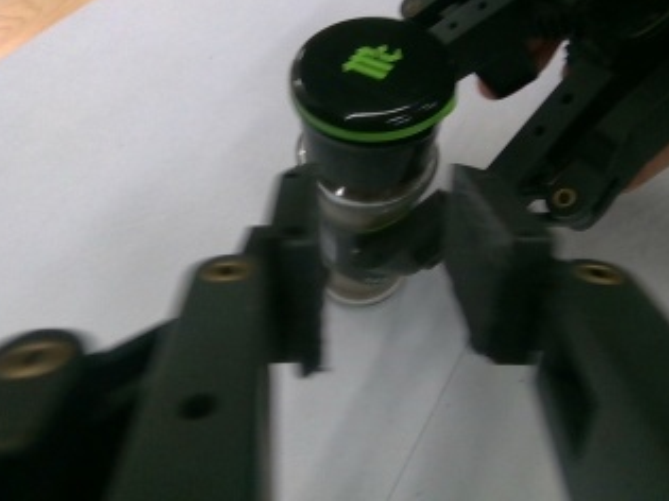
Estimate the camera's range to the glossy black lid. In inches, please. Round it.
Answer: 4 inches
